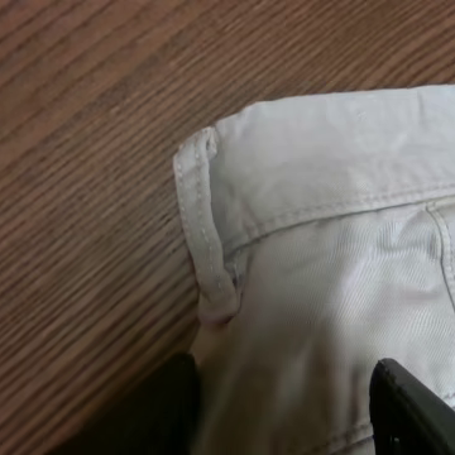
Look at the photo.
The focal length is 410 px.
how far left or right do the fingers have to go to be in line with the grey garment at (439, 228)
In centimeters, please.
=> 4.6 cm right.
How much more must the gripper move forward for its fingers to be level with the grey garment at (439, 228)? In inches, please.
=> About 1.6 in.
